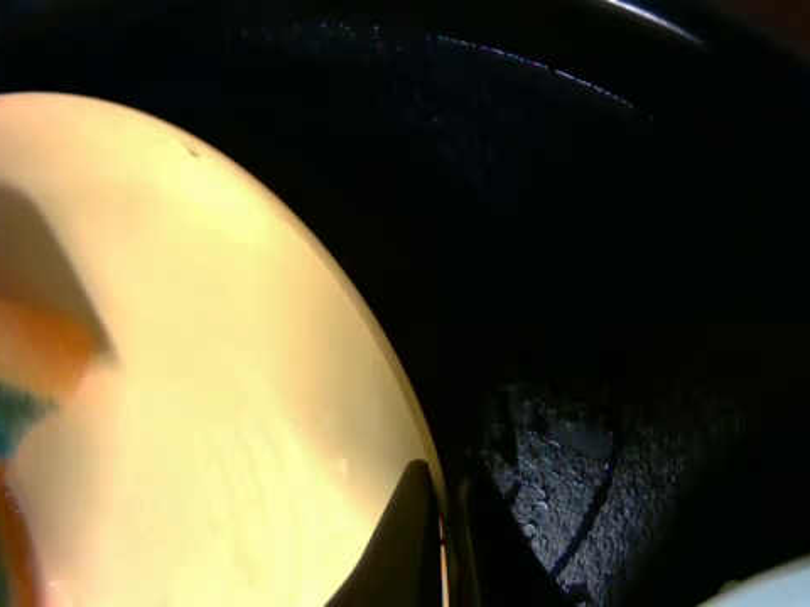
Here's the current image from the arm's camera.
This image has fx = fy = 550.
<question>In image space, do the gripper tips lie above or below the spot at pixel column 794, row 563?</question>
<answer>Above</answer>
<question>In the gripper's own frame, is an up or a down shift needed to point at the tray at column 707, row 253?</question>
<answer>Up</answer>
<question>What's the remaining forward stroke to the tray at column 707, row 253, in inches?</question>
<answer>1.5 inches</answer>
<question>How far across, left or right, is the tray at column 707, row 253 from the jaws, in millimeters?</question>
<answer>Right: 58 millimeters</answer>
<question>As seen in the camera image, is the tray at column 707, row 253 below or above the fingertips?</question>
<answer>Above</answer>
